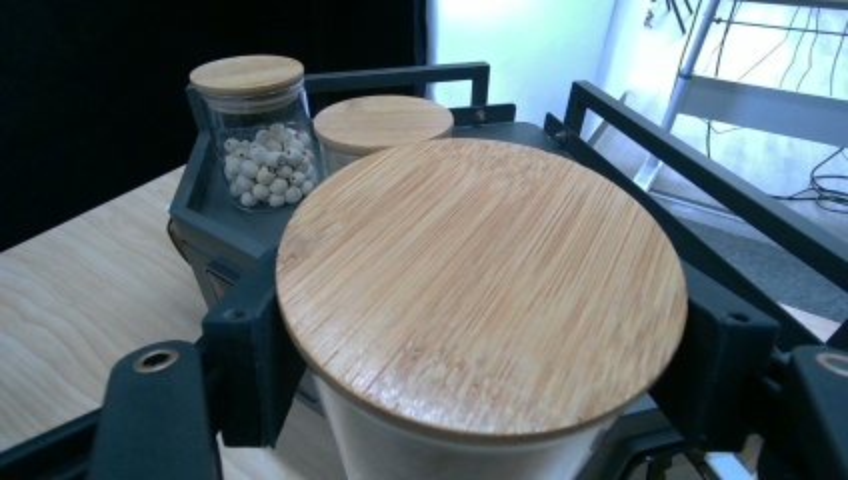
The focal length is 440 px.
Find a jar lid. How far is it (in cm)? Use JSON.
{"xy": [245, 75], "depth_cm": 25.9}
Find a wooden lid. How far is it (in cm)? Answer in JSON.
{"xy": [369, 125], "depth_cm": 20.2}
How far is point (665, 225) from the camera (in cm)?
27.1
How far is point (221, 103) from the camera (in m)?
0.25
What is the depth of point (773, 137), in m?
1.98
